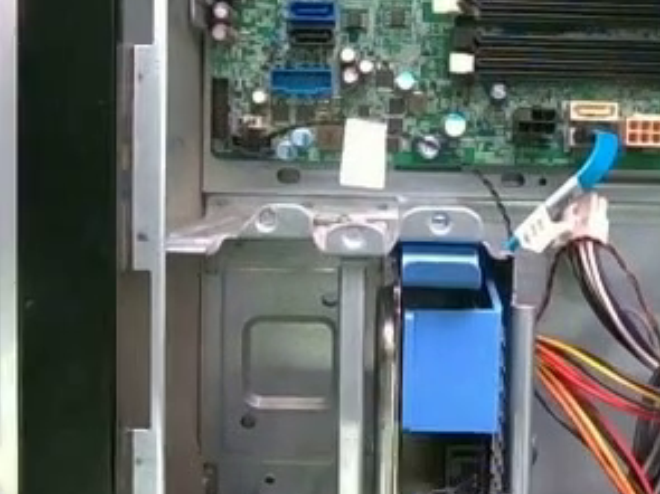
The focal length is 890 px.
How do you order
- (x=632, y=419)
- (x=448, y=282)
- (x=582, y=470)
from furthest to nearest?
1. (x=582, y=470)
2. (x=632, y=419)
3. (x=448, y=282)

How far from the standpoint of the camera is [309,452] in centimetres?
34.7

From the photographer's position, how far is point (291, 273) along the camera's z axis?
34.2 cm

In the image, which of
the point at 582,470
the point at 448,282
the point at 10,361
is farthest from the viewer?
the point at 10,361

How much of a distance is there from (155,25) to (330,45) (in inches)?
5.91

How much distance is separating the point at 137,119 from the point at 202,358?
18.4 centimetres

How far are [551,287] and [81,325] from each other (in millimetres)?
207

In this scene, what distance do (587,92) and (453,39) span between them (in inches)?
2.14

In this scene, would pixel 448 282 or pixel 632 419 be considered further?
pixel 632 419

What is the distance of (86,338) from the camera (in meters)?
0.174

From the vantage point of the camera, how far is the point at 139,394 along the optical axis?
18.0 centimetres

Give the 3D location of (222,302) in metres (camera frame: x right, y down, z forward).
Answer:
(-0.041, 0.021, 0.345)

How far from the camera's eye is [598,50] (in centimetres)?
31.0

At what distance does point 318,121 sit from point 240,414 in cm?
11.7

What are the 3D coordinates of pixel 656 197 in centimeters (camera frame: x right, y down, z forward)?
(12.4, -1.9, 32.7)

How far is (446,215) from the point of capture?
0.184m

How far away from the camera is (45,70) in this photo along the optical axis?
0.558ft

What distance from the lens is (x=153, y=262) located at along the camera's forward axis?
0.178 metres

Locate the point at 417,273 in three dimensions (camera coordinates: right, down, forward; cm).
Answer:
(1.8, 0.5, 18.1)

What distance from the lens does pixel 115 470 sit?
177 mm

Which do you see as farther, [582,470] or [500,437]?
[582,470]

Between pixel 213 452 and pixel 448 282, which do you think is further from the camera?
pixel 213 452

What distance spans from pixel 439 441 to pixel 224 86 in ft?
0.570
